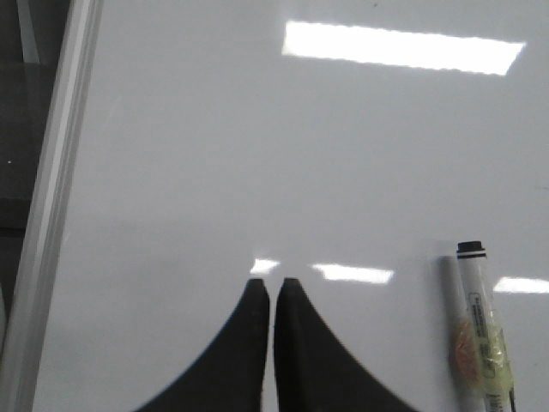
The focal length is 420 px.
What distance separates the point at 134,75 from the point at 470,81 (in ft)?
0.71

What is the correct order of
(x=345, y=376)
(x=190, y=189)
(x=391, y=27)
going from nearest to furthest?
(x=345, y=376), (x=190, y=189), (x=391, y=27)

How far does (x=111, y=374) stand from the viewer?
24.1cm

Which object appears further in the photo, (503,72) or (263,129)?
(503,72)

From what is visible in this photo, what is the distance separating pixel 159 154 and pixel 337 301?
0.14m

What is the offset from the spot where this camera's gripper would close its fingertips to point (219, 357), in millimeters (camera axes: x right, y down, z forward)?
(-9, -3, -41)

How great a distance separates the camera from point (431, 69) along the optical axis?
0.28 metres

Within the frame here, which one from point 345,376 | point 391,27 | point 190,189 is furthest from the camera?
point 391,27

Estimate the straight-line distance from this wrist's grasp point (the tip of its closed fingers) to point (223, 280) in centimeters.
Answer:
14.0

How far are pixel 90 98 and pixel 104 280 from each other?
108 millimetres

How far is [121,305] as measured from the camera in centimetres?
24.5

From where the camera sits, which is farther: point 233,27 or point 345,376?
point 233,27

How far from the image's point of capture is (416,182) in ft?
0.88

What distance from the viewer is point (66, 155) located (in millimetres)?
248

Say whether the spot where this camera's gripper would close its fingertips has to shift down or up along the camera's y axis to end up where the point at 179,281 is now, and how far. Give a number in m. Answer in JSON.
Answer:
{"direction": "down", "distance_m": 0.022}

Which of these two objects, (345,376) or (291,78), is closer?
(345,376)

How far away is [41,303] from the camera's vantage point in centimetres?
24.1

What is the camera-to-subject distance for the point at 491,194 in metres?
0.27

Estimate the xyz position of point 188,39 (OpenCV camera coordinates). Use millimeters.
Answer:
(-54, -93, 264)

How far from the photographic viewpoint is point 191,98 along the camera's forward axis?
0.26 metres

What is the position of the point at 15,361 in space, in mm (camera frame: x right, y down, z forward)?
(-142, 95, 233)

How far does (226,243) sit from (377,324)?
0.10 m

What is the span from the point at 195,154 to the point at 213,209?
3.5cm

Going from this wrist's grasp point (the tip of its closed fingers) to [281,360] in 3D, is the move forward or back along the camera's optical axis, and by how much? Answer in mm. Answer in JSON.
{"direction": "back", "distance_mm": 18}

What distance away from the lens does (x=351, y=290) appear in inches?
10.05

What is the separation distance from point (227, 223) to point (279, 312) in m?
0.16

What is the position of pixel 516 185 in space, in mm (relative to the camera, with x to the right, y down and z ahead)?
(156, -2, 275)
